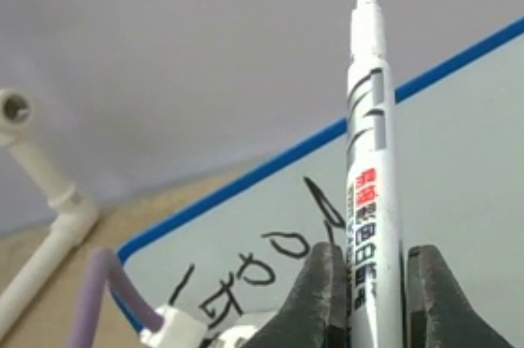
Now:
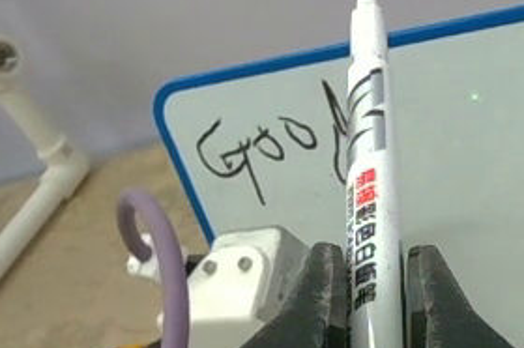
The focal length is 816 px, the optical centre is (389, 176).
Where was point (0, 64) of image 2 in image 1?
[13, 116]
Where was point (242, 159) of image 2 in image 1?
moved
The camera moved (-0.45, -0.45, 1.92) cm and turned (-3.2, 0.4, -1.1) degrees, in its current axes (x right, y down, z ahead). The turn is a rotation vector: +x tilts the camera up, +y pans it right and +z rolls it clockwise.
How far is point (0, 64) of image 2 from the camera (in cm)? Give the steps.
Match in image 1: (13, 116)
Lens distortion: small
With the camera's turn undone = (13, 116) rotated by (3.2, -0.4, 1.1) degrees = (5, 62)
Disparity in x = 5 - 0 = 5 px, too small to triangulate
Estimated depth ≈ 72.1 cm
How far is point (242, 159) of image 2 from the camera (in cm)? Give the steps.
Match in image 1: it moved, so can't triangulate
Estimated depth ≈ 34.3 cm
